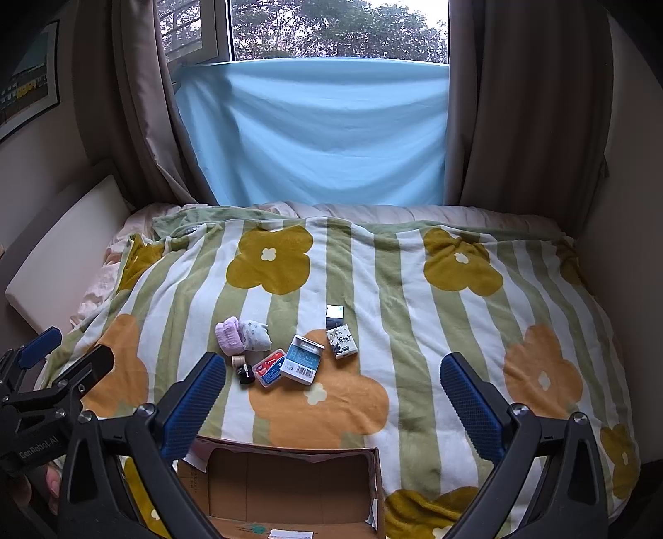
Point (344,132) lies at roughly 88 cm from the camera.
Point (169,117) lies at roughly 68 cm from the camera.
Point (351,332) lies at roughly 56 cm from the camera.
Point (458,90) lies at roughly 57 cm from the camera.
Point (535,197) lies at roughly 80 cm from the camera.
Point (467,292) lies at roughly 60 cm from the camera.
